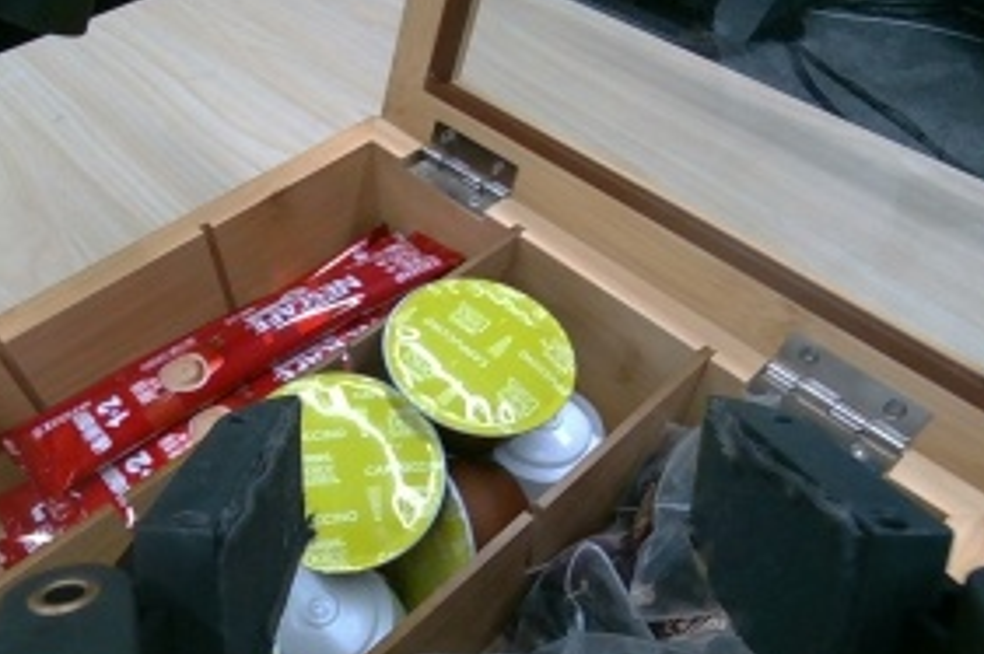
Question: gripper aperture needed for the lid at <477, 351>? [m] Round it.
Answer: 0.05 m.

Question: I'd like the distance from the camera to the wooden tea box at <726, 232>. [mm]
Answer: 211 mm.

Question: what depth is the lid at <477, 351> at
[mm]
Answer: 207 mm.

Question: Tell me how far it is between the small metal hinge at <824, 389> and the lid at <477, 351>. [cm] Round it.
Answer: 9 cm.

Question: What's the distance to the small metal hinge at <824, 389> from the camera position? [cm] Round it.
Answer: 20 cm.

